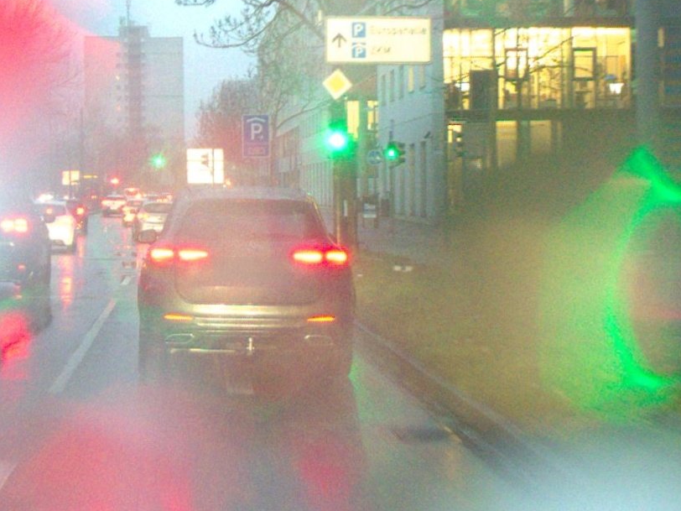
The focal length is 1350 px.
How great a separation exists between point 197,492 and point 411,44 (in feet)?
51.4

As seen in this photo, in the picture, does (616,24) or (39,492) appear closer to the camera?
(39,492)

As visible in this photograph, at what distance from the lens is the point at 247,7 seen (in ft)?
81.1

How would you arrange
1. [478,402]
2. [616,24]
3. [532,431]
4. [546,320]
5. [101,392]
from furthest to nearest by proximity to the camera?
[616,24]
[546,320]
[101,392]
[478,402]
[532,431]

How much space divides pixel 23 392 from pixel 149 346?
103cm

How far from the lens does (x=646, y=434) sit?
760cm

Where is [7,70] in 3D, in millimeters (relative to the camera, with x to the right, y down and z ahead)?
(-16052, -8528, 64373)

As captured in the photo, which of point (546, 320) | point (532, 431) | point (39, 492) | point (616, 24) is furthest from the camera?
point (616, 24)

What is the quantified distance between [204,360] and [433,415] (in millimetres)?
1842

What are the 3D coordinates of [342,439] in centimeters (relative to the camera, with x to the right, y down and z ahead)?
(1, 138, 1074)

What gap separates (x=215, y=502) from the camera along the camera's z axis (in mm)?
10511

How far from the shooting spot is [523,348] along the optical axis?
38.0ft

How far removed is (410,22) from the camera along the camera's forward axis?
25007 mm

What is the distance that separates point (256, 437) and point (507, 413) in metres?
2.33

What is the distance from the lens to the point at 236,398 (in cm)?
1070

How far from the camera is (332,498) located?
35.1 ft

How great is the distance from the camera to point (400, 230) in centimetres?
1085

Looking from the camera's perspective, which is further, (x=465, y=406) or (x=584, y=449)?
(x=465, y=406)

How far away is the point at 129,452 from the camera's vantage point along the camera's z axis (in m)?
10.5

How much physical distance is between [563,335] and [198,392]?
3391mm

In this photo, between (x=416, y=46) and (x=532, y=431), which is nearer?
(x=532, y=431)

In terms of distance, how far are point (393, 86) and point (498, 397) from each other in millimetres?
16064

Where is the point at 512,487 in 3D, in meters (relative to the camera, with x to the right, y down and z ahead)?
(0.93, 1.20, 7.47)
